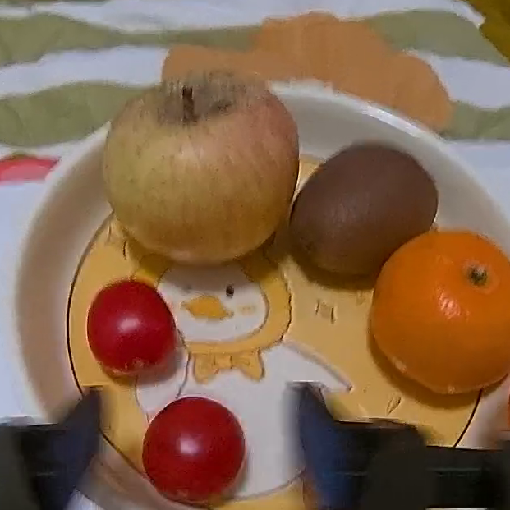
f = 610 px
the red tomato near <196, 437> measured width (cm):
3.1
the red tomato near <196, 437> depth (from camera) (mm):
175
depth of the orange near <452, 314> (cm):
18.4
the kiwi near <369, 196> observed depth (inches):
8.7
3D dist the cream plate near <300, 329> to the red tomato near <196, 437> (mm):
69
